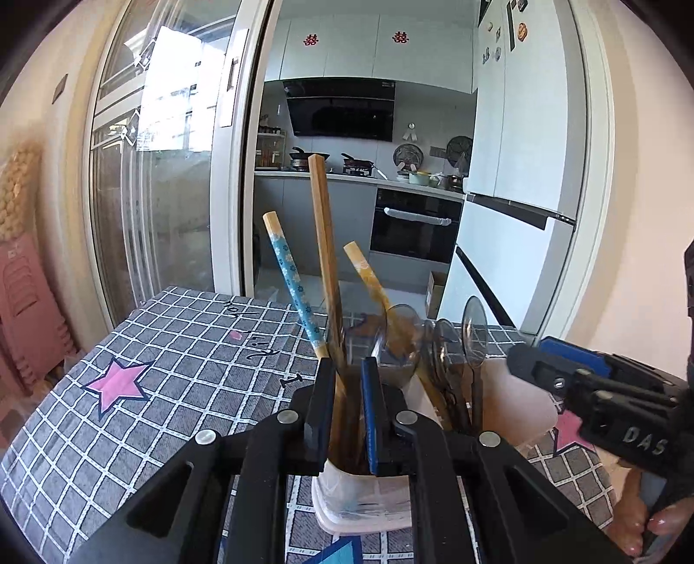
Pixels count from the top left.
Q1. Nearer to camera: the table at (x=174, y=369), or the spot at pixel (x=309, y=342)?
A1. the table at (x=174, y=369)

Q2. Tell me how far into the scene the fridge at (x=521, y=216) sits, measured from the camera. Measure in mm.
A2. 576 millimetres

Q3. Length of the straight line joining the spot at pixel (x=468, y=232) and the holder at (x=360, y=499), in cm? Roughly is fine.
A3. 119 centimetres

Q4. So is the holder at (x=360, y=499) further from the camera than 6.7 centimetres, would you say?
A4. yes

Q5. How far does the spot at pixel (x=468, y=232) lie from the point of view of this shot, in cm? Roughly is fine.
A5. 111 centimetres

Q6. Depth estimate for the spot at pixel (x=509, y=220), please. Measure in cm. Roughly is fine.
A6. 66 centimetres

